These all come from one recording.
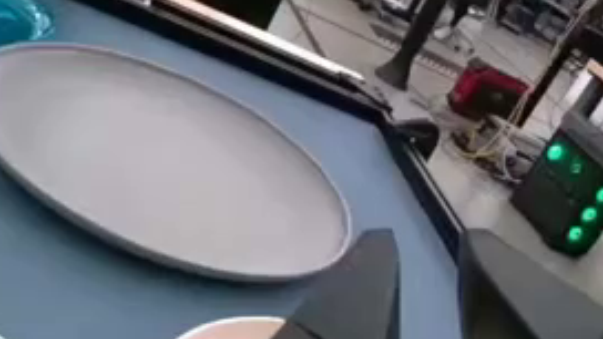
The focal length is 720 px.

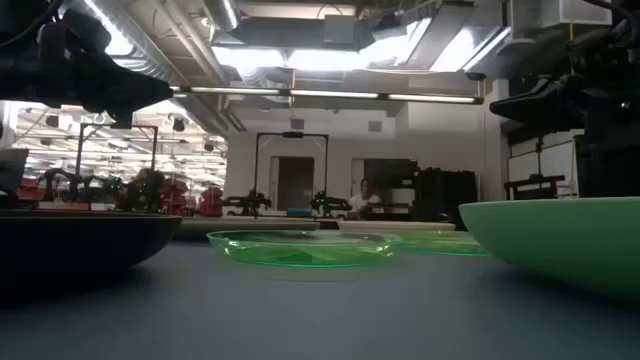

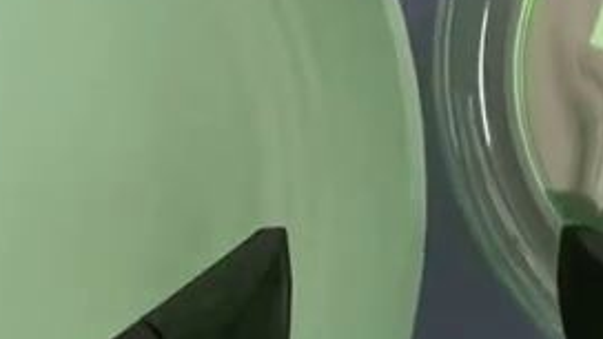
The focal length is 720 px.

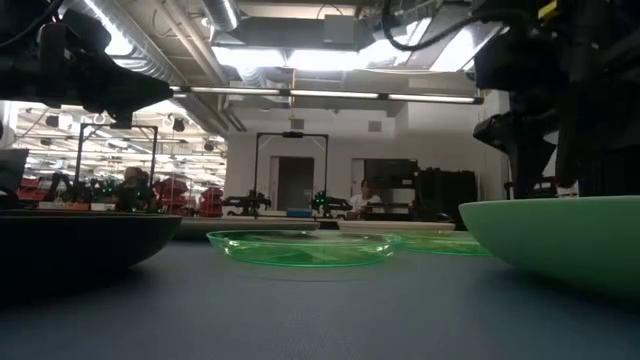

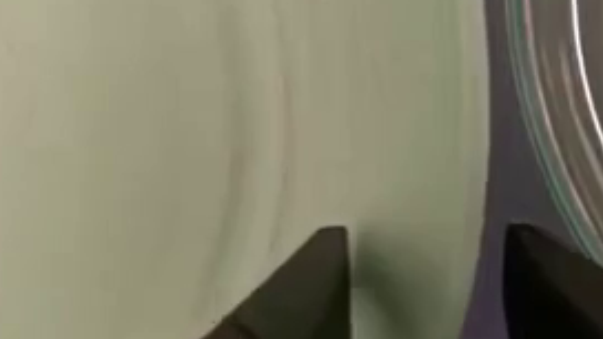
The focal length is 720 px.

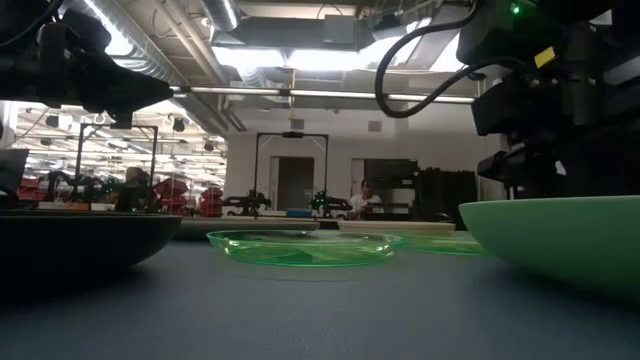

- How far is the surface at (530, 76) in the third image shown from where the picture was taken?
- Depth: 16.1 cm.
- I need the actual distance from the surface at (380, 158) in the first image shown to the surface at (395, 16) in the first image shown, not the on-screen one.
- 463.9 cm
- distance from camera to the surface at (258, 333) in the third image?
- I'd say 8.2 cm.
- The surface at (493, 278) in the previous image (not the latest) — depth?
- Its depth is about 13.2 cm.
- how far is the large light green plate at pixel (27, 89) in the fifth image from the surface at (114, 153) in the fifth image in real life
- ~2.2 cm
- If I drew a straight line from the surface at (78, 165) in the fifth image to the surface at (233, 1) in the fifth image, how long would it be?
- roughly 4.7 cm
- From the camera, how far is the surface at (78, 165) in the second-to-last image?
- Somewhere near 14.9 cm.
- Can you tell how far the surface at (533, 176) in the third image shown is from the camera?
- The camera is 16.2 cm from the surface at (533, 176) in the third image shown.
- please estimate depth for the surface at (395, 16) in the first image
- Looks like 520.4 cm.
